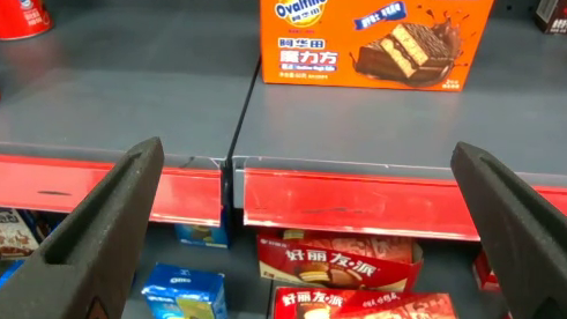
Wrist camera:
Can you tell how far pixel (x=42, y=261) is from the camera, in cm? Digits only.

7.5

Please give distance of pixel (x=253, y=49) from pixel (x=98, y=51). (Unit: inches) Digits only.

6.2

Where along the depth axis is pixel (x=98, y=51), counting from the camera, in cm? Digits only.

38.8

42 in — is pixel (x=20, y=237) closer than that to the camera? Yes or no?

yes

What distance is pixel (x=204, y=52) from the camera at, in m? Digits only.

0.379

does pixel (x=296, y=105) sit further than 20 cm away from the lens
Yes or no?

yes

